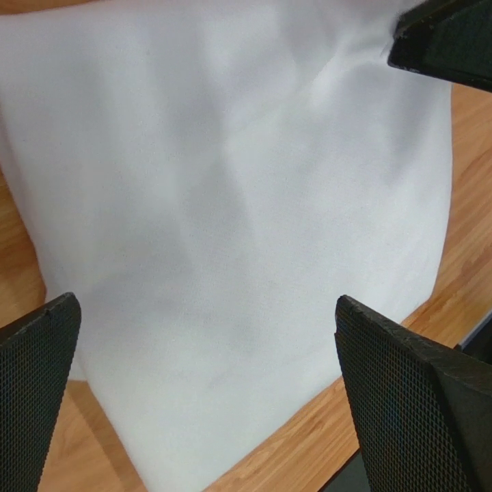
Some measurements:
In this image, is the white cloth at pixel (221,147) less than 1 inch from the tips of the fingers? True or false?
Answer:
False.
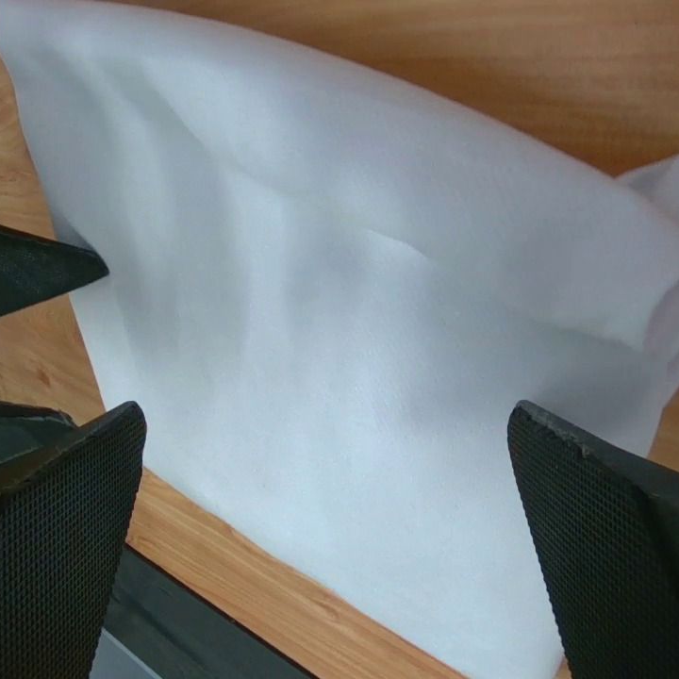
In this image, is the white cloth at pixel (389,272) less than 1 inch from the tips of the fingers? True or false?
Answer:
False.
